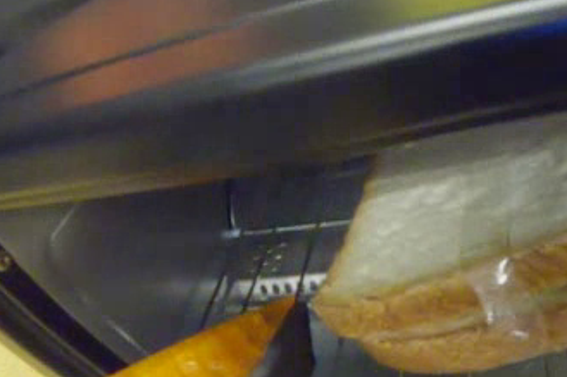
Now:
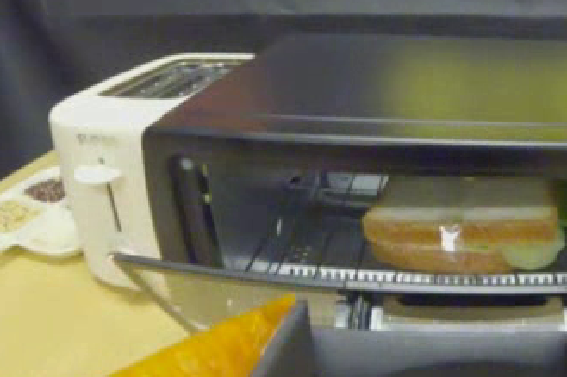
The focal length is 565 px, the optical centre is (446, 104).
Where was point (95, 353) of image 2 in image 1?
out of view
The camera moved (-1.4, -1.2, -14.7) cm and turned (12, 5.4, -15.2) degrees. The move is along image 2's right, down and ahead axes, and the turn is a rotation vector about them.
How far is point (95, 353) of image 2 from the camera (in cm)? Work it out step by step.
Same point in image 1: out of view, so can't triangulate
Depth by eye ≈ 26.2 cm
